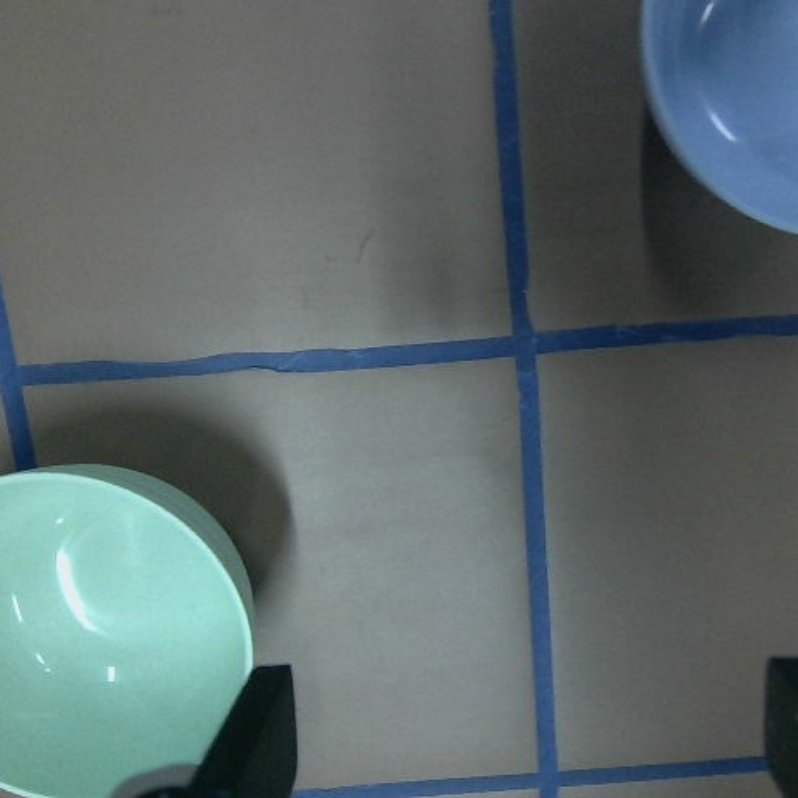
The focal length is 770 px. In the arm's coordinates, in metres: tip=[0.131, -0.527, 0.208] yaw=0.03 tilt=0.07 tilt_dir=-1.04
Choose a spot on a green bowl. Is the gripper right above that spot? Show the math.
Green bowl: at (92, 605)
Where the gripper would land: (478, 442)
Gap right in the picture ≈ -0.187 m
Gap up in the picture ≈ -0.071 m
Picture right, in the arm's axes = (cos(yaw), sin(yaw)) = (cos(0.03), sin(0.03)) = (1.000, 0.030)
Picture up, in the arm's axes = (-sin(yaw), cos(yaw)) = (-0.030, 1.000)
Move = gap right × picture right + gap up × picture up = -0.187 × (1.000, 0.030) + (-0.071) × (-0.030, 1.000) = (-0.185, -0.077) m
Target = tip + move = (0.131, -0.527) + (-0.185, -0.077) = (-0.054, -0.604) m
Distance to move = √((-0.185)² + (-0.077)²) = 0.200 m
Lined up (within 0.02 m)? 0.200 ≥ 0.02, so no
